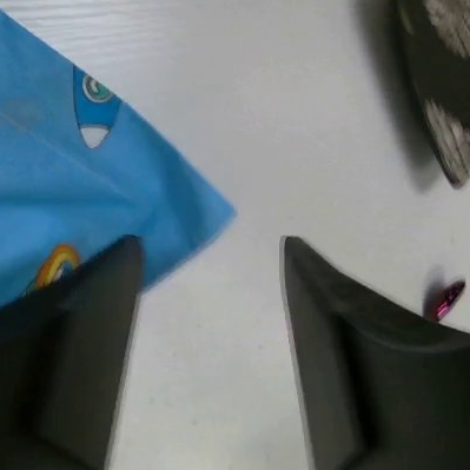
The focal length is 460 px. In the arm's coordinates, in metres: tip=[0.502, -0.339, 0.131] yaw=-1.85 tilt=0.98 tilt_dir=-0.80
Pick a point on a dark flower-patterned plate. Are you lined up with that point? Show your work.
Dark flower-patterned plate: at (465, 35)
Spot straight below the gripper: (98, 215)
Gap right in the picture ≈ 0.329 m
Gap up in the picture ≈ 0.131 m
Picture right, in the arm's axes = (cos(yaw), sin(yaw)) = (cos(-1.85), sin(-1.85)) = (-0.276, -0.961)
Picture up, in the arm's axes = (-sin(yaw), cos(yaw)) = (0.961, -0.276)
Move = gap right * picture right + gap up * picture up = 0.329 * (-0.276, -0.961) + 0.131 * (0.961, -0.276) = (0.035, -0.352) m
Goal = tip + move = (0.502, -0.339) + (0.035, -0.352) = (0.537, -0.691) m
Distance to move = sqrt(0.035^2 + (-0.352)^2) = 0.354 m
Lined up (within 0.02 m)? 0.354 >= 0.02, so no
